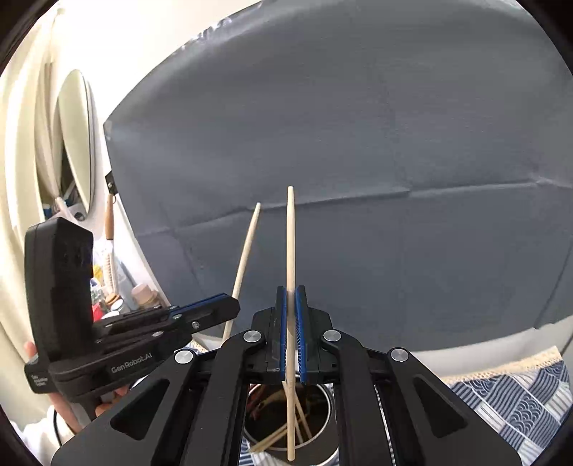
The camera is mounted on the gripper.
the point at (356, 160)/the holder @ (331, 423) closer to camera: the holder @ (331, 423)
depth separation the point at (225, 348) to the point at (348, 152): 0.16 metres
farthest of the point at (407, 272) and the point at (462, 166): the point at (407, 272)
